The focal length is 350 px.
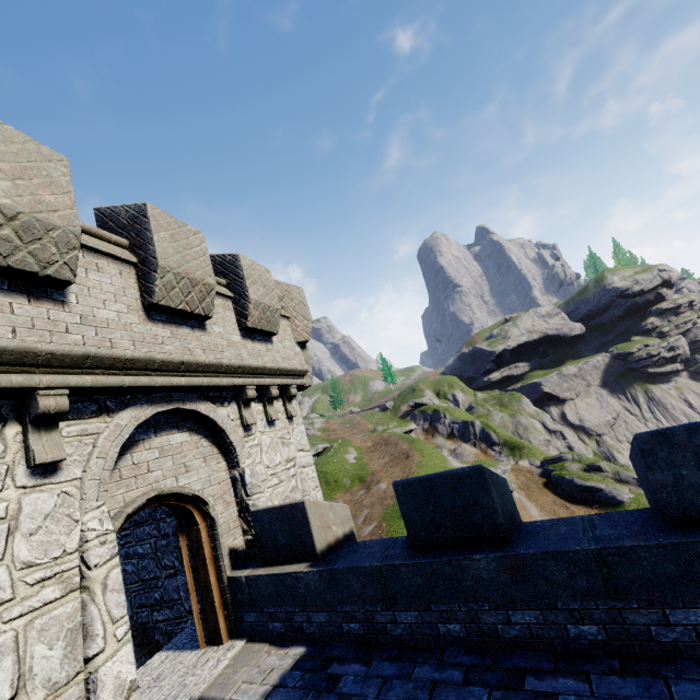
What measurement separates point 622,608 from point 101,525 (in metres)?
6.02

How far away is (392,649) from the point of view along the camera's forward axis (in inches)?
187

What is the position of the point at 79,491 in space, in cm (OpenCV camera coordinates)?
(-344, 180, 445)

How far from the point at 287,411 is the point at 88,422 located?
525 cm

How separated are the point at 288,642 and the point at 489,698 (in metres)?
3.37

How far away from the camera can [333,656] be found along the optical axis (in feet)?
16.3

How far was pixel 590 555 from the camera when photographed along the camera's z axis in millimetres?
3752

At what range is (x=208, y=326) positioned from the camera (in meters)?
7.12

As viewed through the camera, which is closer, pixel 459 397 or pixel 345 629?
pixel 345 629

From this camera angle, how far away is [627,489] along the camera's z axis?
32.1 m

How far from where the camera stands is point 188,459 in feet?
21.6

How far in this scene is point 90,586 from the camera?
4.10 metres

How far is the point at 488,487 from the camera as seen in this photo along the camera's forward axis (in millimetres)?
4520

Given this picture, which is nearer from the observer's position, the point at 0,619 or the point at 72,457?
the point at 0,619

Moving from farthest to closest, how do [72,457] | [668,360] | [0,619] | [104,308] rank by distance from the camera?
[668,360] → [104,308] → [72,457] → [0,619]

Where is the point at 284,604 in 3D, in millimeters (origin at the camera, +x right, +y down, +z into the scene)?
(-1055, 4124, 5676)

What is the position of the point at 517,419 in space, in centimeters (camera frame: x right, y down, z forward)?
(2725, 1127, 5681)

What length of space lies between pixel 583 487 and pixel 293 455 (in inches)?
1410

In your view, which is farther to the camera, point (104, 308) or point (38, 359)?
point (104, 308)

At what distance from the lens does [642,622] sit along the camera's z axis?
3.53 meters

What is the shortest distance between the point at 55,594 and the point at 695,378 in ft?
303

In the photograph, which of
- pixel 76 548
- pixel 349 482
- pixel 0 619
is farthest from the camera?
pixel 349 482

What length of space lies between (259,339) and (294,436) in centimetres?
293
